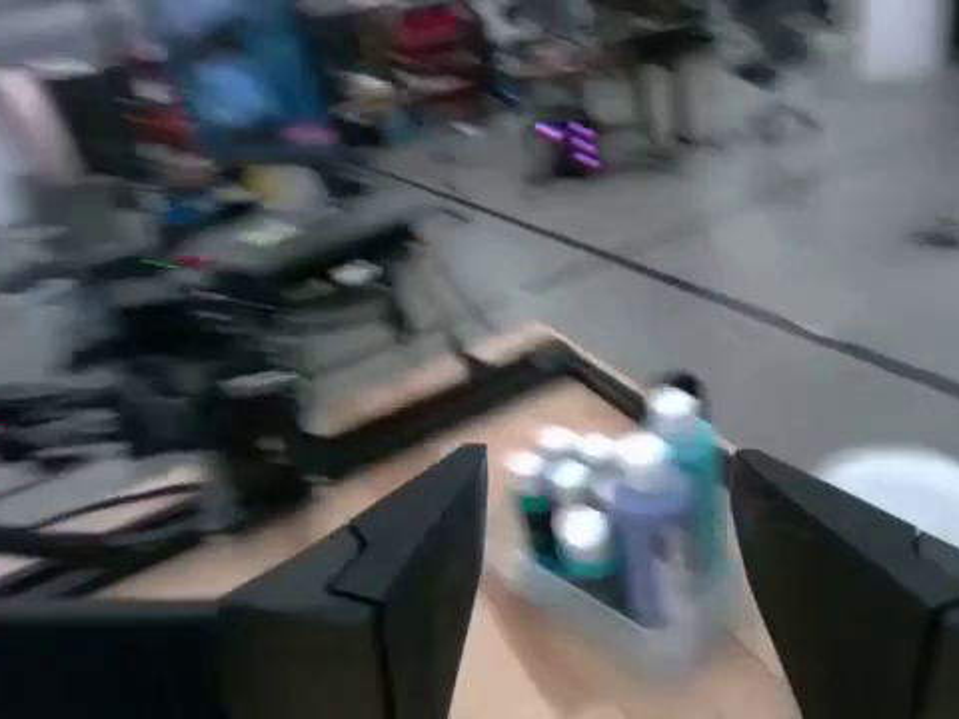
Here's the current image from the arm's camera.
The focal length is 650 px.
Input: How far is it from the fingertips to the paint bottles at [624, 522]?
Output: About 10.9 in.
